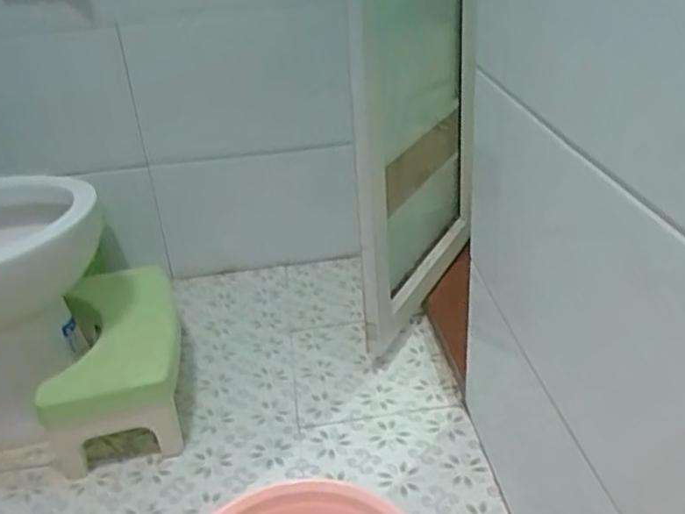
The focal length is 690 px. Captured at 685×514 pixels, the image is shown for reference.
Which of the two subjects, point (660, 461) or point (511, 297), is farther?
point (511, 297)

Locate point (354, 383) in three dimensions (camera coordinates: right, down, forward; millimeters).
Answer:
(24, 244, 1339)

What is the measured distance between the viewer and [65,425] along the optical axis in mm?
1154

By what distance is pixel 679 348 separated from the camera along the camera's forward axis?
96.3 centimetres

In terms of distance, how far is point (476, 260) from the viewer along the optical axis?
113.6cm

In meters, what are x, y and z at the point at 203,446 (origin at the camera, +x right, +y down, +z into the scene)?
(-0.244, 0.332, 1.216)

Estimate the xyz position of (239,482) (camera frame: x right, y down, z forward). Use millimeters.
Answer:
(-170, 373, 1148)

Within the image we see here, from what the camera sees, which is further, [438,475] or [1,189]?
[1,189]

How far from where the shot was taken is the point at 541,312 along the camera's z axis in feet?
3.782

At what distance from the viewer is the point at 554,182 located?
105.9 cm

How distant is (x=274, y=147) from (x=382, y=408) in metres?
0.704

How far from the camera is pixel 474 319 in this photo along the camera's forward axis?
1175mm

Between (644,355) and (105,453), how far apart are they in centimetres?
94.9

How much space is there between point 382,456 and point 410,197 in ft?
1.673

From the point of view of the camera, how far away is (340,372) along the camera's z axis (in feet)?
4.459

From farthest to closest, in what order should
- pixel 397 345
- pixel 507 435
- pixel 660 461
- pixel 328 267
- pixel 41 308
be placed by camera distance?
pixel 328 267 > pixel 397 345 > pixel 41 308 > pixel 507 435 > pixel 660 461

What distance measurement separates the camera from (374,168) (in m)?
1.213

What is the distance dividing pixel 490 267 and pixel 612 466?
13.88 inches

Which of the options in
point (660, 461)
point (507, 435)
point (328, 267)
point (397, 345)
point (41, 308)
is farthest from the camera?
point (328, 267)

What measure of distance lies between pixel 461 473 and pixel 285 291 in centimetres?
68.4

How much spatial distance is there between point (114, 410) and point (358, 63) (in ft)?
2.241

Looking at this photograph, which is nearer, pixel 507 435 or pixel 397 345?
pixel 507 435

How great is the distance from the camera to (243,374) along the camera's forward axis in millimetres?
1388
